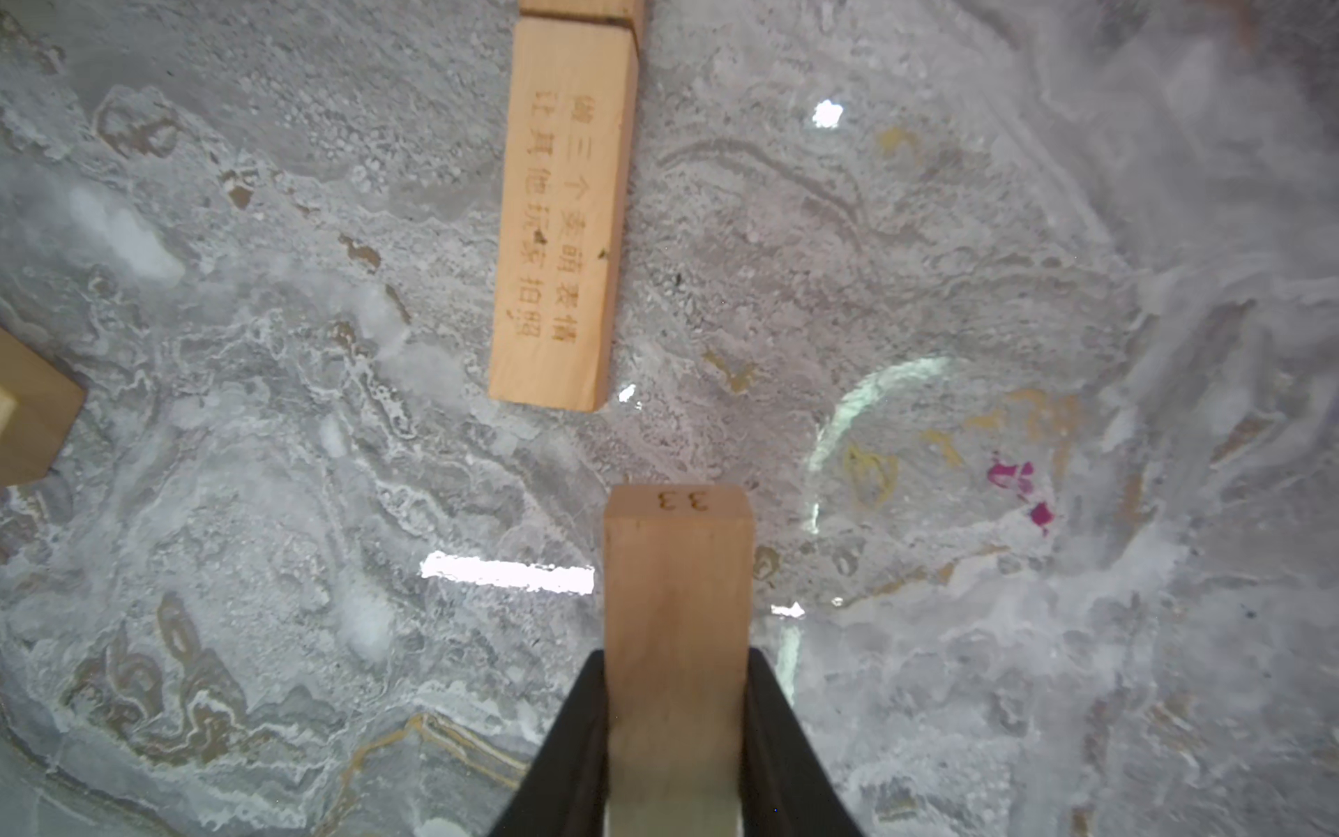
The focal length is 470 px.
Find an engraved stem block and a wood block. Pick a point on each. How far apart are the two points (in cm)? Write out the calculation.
Engraved stem block: pixel (562, 217), depth: about 10.1 cm
Wood block: pixel (677, 566), depth: about 7.8 cm
Difference across the image: about 6.7 cm
Depth difference = 10.1 - 7.8 = 2.3 cm
Total distance = sqrt(difference across the image^2 + depth difference^2) = sqrt(6.7^2 + 2.3^2) = 7.1 cm
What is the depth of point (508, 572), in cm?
12.6
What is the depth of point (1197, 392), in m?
0.113
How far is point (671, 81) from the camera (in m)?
0.110
